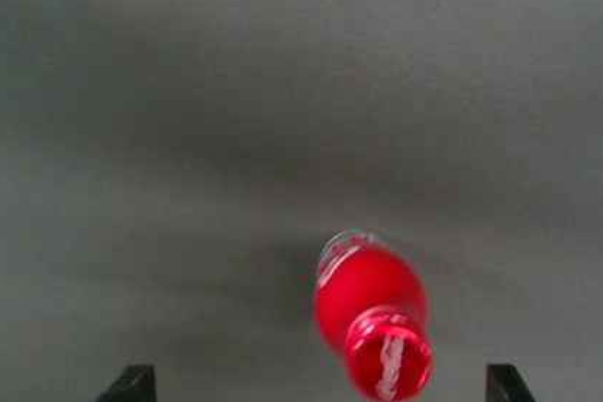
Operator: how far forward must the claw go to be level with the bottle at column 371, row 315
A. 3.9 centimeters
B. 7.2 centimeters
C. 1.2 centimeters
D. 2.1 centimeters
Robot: A
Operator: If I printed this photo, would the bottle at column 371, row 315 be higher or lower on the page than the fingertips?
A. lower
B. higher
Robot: B
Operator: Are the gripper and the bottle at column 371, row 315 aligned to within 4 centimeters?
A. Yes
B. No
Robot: A
